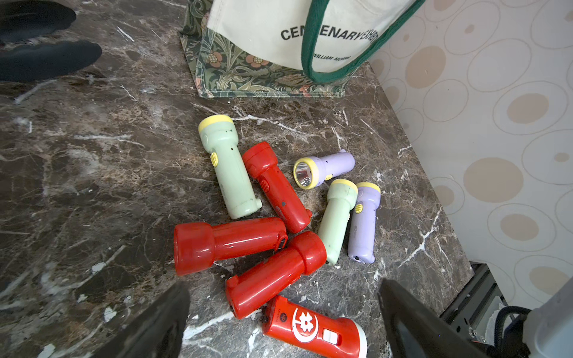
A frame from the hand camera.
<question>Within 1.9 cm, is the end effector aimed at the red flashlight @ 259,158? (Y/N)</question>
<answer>N</answer>
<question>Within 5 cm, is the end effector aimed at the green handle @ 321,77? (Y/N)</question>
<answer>N</answer>
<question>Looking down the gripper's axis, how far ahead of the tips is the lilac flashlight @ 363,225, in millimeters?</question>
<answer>186 mm.</answer>
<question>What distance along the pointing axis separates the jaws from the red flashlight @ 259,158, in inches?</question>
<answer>Close to 7.0 in.</answer>
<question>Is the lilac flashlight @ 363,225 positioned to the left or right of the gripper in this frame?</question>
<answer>Right!</answer>
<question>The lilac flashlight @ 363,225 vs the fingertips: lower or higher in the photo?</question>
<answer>The lilac flashlight @ 363,225 is higher in the photo.</answer>
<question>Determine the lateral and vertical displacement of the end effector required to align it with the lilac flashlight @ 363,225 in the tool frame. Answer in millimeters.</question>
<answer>To center the lilac flashlight @ 363,225 on the tool axis, the gripper moves 124 mm to the right and 114 mm down.</answer>
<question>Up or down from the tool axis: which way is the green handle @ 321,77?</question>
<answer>To aim directly at the green handle @ 321,77, the end effector must shift, in its own frame, up.</answer>
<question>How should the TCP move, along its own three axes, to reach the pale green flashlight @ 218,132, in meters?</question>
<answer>Move the gripper 0.078 m to the left, 0.026 m up and 0.175 m forward.</answer>
